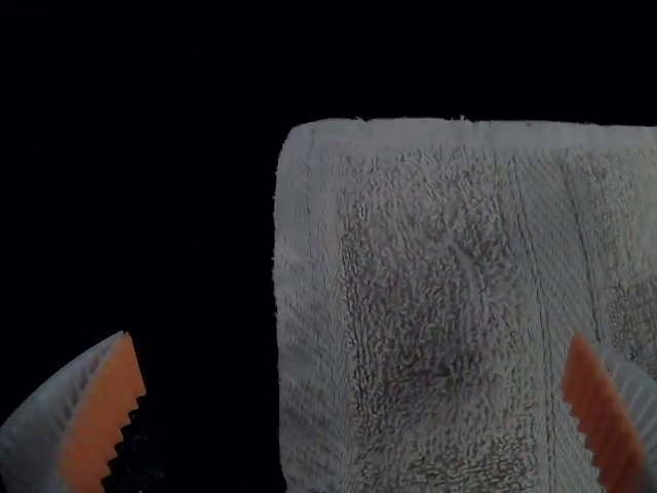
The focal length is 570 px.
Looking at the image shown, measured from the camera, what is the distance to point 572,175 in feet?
0.519

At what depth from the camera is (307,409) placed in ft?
0.455

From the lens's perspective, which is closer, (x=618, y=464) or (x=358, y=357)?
(x=618, y=464)

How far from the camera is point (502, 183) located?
0.511ft

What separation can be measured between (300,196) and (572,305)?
0.081m

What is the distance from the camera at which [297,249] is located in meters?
0.147

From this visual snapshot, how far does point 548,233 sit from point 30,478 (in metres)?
0.143

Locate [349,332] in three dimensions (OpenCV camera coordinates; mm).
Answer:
(-2, 19, 144)

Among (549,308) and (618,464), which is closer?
(618,464)

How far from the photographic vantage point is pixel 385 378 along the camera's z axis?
0.467ft

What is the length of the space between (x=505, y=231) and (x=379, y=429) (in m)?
0.064

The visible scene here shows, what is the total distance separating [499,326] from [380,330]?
32 mm

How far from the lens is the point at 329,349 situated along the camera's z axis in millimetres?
142

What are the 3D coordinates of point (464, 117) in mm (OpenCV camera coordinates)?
(32, -42, 163)

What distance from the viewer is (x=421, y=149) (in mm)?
157

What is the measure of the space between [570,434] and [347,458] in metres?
0.062

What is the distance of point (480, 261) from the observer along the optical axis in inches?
5.85

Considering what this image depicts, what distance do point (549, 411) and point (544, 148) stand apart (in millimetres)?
77

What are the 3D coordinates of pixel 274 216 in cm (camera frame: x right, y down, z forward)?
(-2.3, -1.1, 15.1)

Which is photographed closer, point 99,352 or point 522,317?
point 99,352

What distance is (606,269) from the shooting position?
0.494 feet
